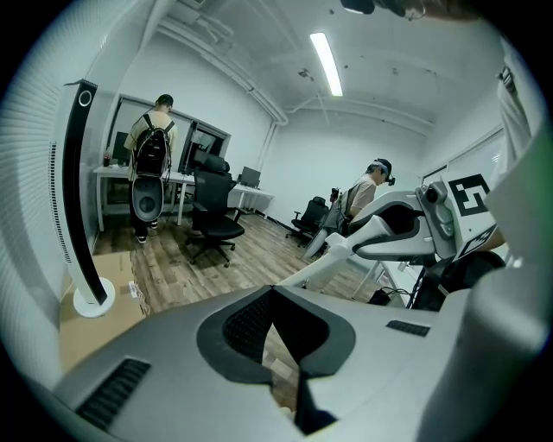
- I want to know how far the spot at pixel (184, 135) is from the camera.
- 192.3 cm
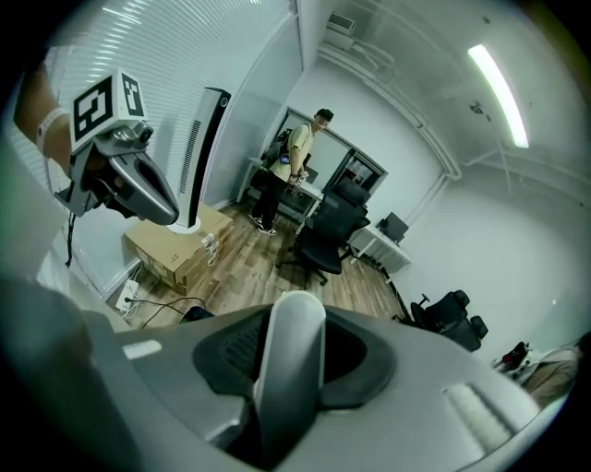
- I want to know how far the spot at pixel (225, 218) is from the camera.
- 118.6 cm
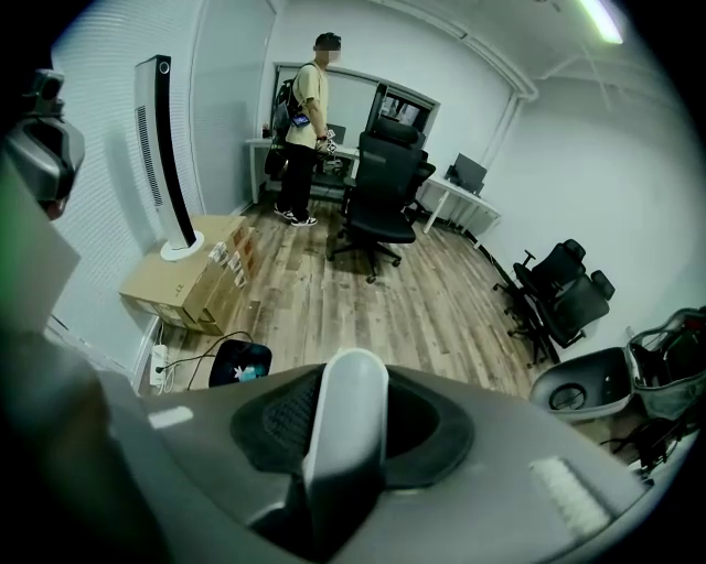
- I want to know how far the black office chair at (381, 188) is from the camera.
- 128.4 cm
